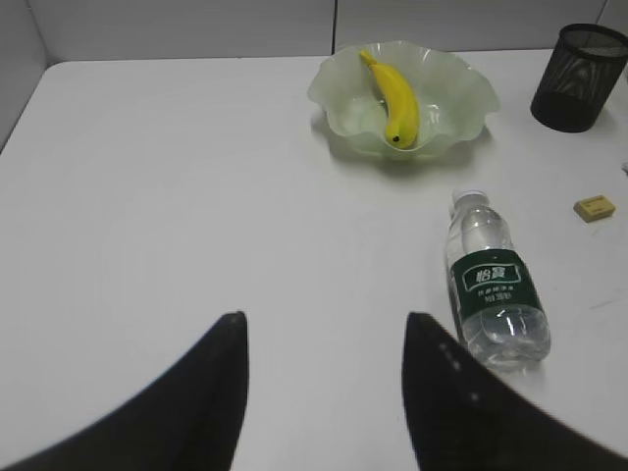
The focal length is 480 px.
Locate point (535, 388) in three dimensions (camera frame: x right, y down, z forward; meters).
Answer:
(0.167, 0.129, 0.368)

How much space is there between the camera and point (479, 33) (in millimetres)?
704

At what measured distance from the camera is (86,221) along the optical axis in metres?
0.469

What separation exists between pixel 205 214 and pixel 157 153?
113mm

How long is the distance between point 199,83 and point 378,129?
24.6 centimetres

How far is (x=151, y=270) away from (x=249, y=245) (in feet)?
0.293

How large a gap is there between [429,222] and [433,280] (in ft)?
0.233

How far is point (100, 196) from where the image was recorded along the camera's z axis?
19.39 inches

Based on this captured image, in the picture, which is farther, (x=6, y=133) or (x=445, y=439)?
(x=6, y=133)

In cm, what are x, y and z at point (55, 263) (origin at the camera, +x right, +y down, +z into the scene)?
(-23.0, 4.0, 43.4)

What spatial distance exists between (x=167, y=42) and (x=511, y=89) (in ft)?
1.543

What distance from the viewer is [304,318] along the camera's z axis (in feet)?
1.319

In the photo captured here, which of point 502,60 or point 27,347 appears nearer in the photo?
point 27,347

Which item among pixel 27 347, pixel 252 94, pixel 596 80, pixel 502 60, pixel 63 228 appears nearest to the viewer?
pixel 27 347

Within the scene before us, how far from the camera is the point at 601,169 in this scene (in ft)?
1.780

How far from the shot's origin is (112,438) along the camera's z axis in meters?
0.068

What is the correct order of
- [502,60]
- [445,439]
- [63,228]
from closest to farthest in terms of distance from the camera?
[445,439]
[63,228]
[502,60]

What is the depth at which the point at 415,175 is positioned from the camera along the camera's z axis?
52.8 cm

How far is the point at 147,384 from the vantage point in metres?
0.361

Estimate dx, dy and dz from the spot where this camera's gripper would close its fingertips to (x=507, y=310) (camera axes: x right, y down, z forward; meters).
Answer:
(0.139, 0.036, 0.234)

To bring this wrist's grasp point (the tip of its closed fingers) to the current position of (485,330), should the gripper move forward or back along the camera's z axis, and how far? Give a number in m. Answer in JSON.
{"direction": "forward", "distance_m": 0.236}

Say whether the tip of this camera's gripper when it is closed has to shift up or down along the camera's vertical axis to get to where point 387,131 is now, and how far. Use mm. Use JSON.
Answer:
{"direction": "up", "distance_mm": 121}

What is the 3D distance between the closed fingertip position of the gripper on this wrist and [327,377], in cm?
26.3

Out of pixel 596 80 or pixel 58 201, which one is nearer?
pixel 58 201

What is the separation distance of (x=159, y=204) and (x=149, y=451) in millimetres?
446

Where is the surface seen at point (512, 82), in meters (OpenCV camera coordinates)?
(0.270, -0.184, 0.661)

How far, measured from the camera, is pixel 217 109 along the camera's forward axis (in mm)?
602
